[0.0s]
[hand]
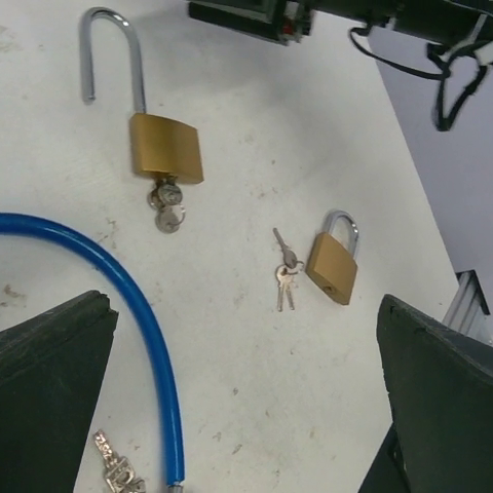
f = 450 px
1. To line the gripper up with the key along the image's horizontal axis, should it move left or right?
right
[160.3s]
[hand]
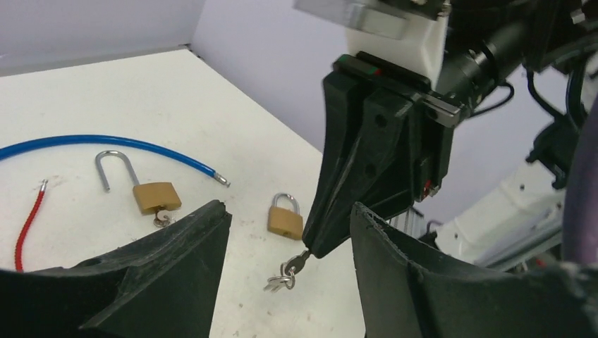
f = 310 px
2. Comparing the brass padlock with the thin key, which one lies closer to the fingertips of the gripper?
the thin key
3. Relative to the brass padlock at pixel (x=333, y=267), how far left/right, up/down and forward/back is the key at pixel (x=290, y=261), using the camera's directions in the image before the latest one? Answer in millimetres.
46 millimetres left, then 7 millimetres up, then 23 millimetres back
